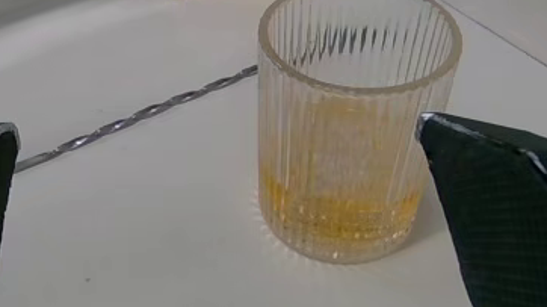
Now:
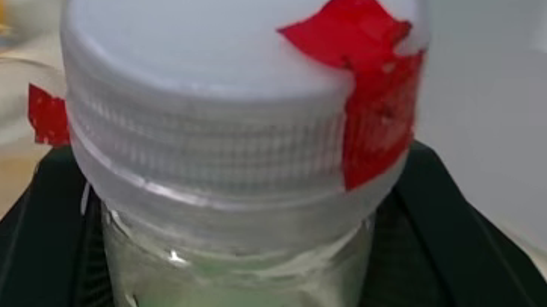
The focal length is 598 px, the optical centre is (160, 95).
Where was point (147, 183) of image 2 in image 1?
moved
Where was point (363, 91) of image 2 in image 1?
moved
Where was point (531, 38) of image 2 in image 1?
out of view
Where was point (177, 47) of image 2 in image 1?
out of view
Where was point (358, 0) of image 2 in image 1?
out of view
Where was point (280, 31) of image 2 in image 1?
moved
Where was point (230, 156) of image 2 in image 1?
out of view
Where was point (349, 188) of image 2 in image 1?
out of view
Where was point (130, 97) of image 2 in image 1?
moved
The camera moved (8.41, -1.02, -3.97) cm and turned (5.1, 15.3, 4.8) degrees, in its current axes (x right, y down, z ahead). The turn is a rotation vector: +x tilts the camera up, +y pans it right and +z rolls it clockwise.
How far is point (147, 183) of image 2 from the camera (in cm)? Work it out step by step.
Same point in image 1: it moved, so can't triangulate
Estimated depth: about 5.7 cm
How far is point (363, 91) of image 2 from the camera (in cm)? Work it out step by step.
Same point in image 1: it moved, so can't triangulate
Estimated depth: about 5.4 cm
